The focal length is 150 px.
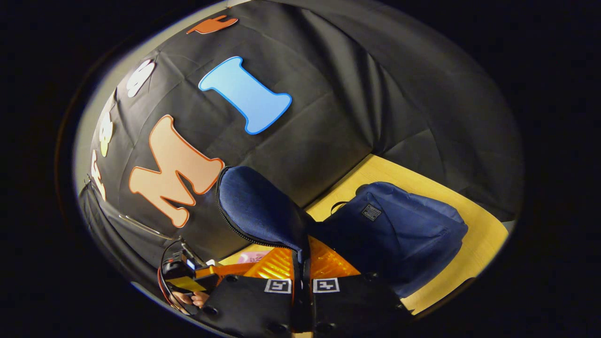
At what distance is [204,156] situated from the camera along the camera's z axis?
1.140 feet

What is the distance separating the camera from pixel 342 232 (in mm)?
240

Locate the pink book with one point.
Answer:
(253, 257)

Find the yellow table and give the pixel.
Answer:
(474, 244)

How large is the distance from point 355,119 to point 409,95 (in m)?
0.237

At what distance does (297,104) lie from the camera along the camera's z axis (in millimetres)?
358

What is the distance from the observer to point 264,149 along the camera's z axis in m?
0.383

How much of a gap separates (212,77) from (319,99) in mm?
317

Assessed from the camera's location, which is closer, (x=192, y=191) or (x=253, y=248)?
(x=192, y=191)

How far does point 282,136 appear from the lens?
38.1 cm

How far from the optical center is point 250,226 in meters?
0.102

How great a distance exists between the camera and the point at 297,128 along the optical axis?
0.382m

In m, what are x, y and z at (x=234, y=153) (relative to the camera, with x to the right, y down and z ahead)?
(-0.175, -0.059, 0.367)

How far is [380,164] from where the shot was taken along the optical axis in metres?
0.433

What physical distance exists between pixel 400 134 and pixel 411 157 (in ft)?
0.358

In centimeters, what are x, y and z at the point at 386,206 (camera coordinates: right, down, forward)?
(16.4, 7.3, 24.7)

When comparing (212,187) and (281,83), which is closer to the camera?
(281,83)

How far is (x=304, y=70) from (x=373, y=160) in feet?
1.273
